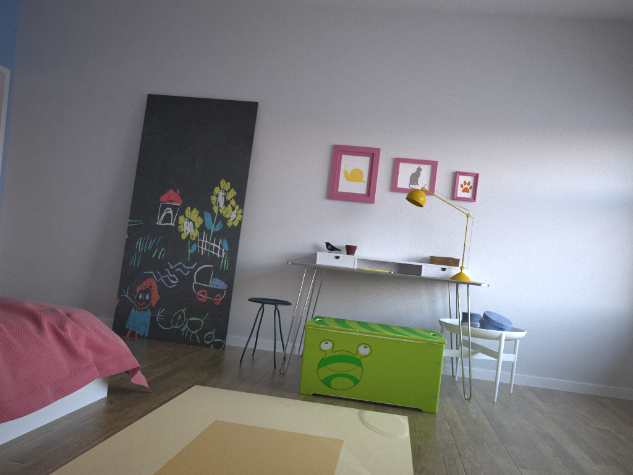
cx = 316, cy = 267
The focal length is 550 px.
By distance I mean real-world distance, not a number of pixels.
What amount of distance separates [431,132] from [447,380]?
6.32ft

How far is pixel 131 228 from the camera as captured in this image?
4506 mm

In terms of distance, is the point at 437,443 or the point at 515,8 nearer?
the point at 437,443

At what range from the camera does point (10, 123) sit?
15.8 feet

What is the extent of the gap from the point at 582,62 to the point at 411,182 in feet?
5.12

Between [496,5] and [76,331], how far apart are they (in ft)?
11.7

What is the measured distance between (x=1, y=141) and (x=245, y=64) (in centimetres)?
224

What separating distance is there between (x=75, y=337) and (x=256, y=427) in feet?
2.90

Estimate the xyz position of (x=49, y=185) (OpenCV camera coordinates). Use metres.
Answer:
(-2.32, -0.71, 4.76)

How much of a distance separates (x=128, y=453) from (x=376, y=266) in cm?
270

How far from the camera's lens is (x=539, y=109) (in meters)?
4.20

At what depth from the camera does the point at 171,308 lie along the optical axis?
440 centimetres

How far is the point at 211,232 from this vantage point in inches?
174

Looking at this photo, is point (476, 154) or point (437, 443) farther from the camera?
point (476, 154)

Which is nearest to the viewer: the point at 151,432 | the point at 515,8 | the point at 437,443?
the point at 151,432

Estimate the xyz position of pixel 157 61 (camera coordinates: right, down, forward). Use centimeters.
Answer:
(-134, -174, 462)

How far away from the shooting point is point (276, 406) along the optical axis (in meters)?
2.88

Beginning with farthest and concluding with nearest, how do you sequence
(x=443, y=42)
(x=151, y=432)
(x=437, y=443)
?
(x=443, y=42)
(x=437, y=443)
(x=151, y=432)

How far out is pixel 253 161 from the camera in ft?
14.8

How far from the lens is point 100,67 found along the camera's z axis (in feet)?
15.4

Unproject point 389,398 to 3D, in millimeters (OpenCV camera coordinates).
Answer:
(418, 747, 3123)

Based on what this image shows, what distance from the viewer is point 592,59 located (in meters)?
4.15
